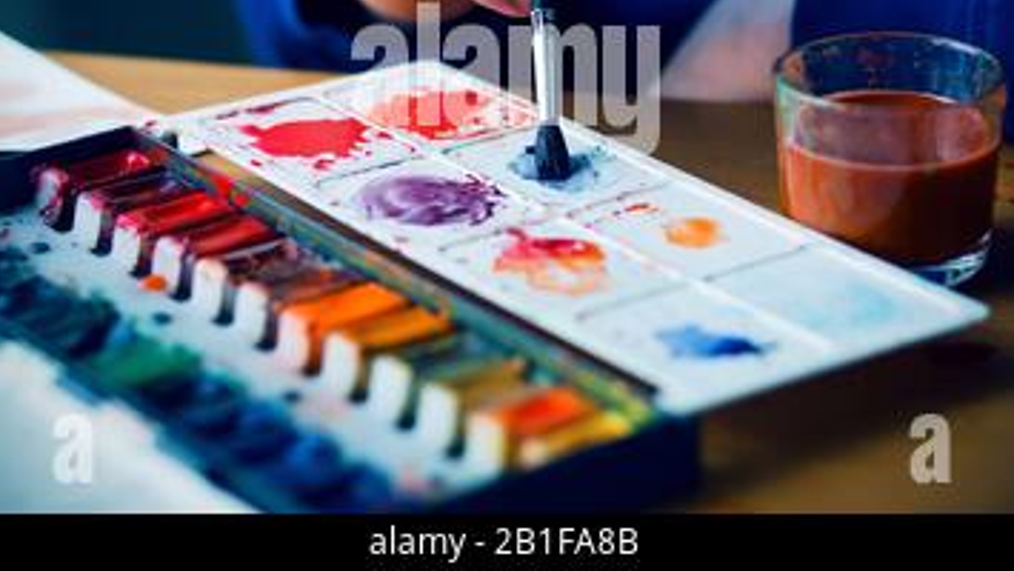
Say the depth of point (304, 298). Approx. 0.737 m
Depth to the watercolor palette at (604, 241), please. Approx. 0.768 m
how far away is the paint pan row at (321, 318) from the camera in this shot Approx. 0.725 m
Okay, point (612, 12) versus the glass cup: which one's closer to the camera? The glass cup
Estimate depth: the water glass rim. Approx. 0.827 m
Need depth of point (598, 206) from the camera. Approx. 0.789 m
